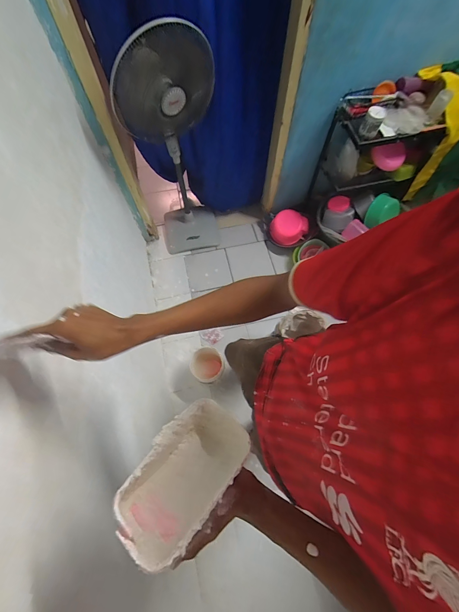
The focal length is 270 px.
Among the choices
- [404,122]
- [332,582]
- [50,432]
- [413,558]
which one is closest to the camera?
[413,558]

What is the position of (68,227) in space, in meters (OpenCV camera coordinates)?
(-0.449, -0.218, 0.757)

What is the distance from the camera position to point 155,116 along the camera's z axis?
120.1 centimetres

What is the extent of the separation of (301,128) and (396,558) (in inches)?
59.53

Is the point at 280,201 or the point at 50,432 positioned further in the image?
the point at 280,201

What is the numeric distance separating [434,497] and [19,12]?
4.838 ft

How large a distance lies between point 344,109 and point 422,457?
4.967 ft

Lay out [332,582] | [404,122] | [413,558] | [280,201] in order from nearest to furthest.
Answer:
[413,558], [332,582], [404,122], [280,201]

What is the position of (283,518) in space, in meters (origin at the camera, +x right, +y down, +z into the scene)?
(0.078, 0.309, 0.394)

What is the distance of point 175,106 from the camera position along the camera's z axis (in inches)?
41.32

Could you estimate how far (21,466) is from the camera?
1.325ft

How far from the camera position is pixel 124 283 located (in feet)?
5.05

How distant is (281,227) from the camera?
1.72 meters

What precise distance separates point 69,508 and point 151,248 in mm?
1584

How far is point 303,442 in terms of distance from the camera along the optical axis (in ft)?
1.36

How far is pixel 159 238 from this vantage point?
1.86 m

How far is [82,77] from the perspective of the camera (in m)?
1.01

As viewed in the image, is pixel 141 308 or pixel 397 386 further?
pixel 141 308

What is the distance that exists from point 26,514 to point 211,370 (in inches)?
43.50

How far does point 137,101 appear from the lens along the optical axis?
1.15 metres

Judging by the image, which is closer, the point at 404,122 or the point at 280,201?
the point at 404,122

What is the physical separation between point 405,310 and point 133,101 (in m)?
1.39

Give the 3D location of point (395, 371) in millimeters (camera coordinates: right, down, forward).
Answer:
(146, 57, 239)
